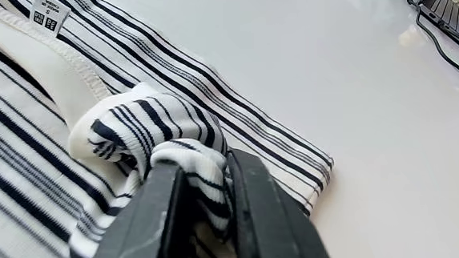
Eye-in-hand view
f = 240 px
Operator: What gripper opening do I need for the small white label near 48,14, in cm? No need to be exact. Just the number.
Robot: 2
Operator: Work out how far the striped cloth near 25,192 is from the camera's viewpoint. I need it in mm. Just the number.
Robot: 93
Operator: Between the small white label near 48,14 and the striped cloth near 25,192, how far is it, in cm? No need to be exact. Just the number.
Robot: 11
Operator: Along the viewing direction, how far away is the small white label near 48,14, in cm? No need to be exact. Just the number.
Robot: 15
